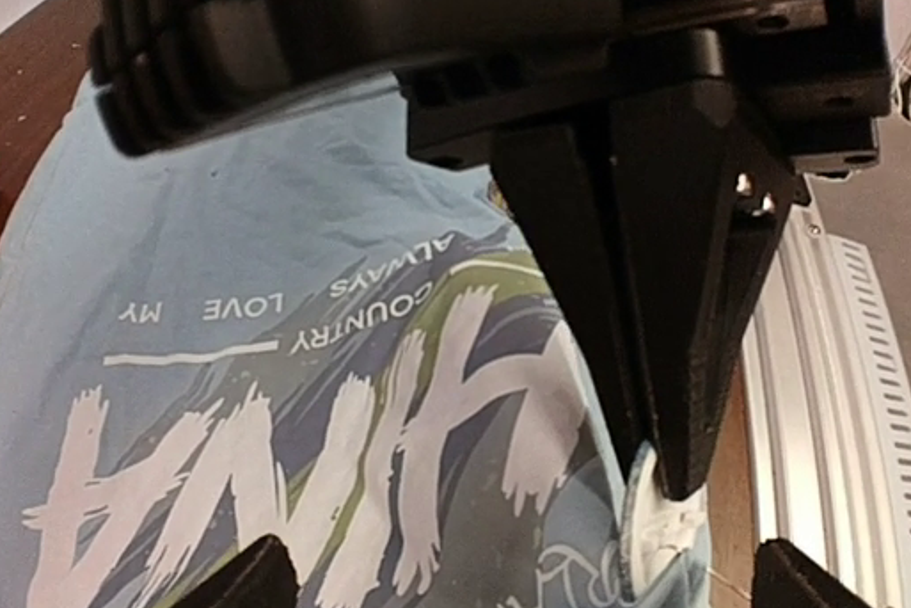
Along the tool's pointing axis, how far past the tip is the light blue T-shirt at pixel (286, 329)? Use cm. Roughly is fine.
18cm.
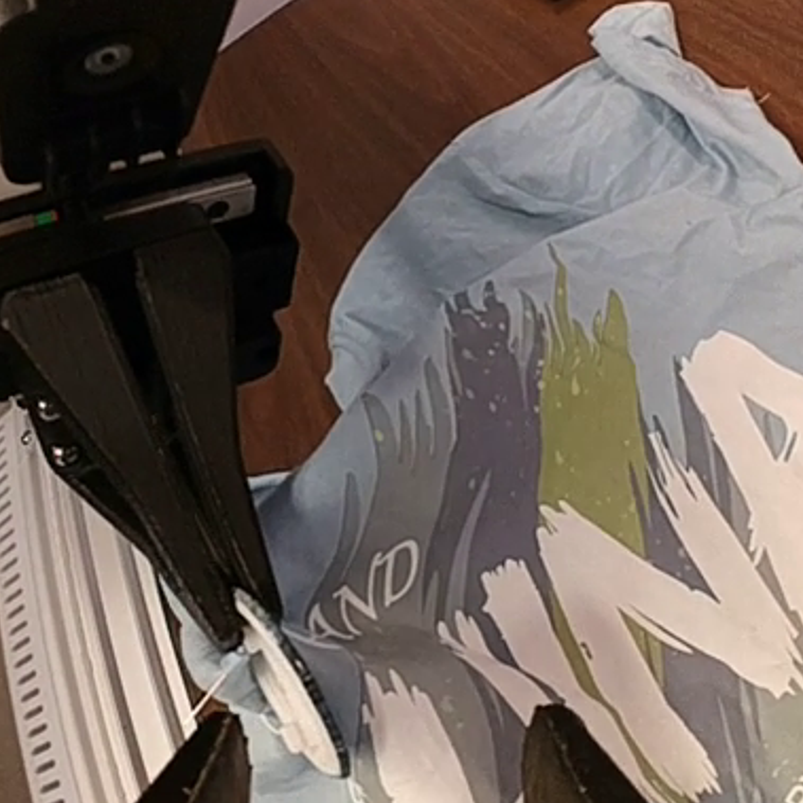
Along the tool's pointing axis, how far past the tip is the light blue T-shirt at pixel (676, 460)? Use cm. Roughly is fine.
16cm.
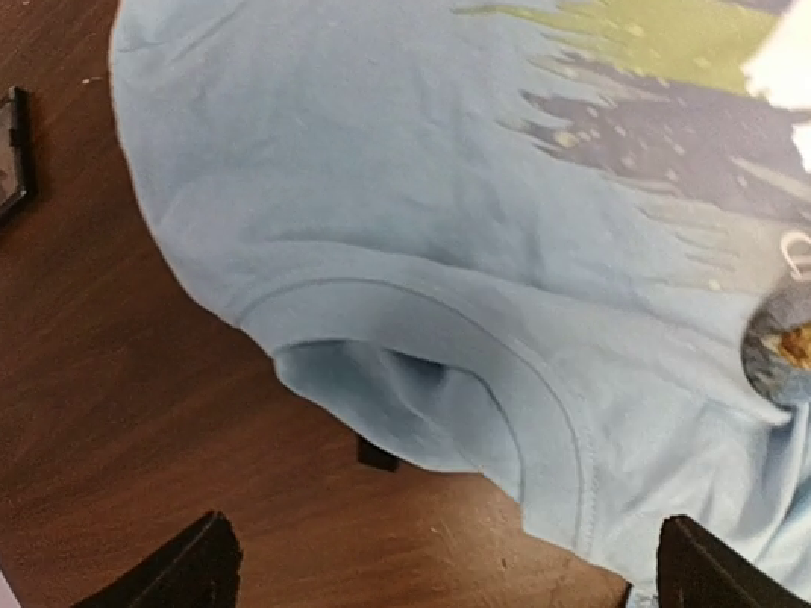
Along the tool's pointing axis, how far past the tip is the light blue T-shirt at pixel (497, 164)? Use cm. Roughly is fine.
10cm.
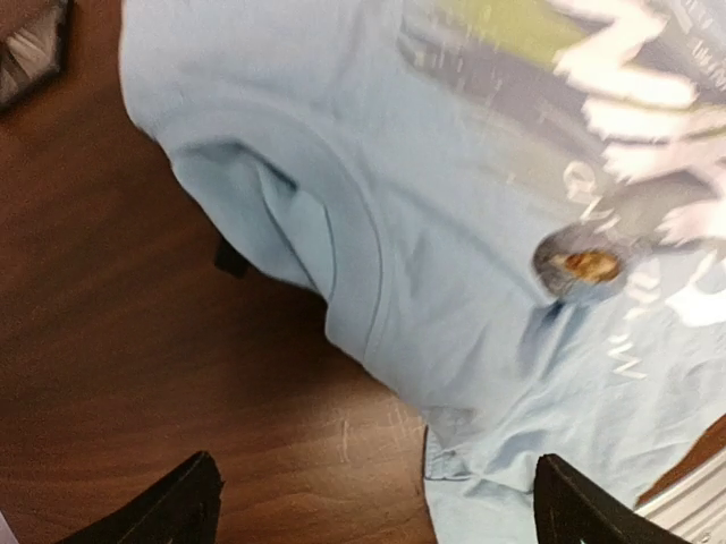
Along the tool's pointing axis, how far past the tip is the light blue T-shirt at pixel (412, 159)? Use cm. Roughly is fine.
10cm.
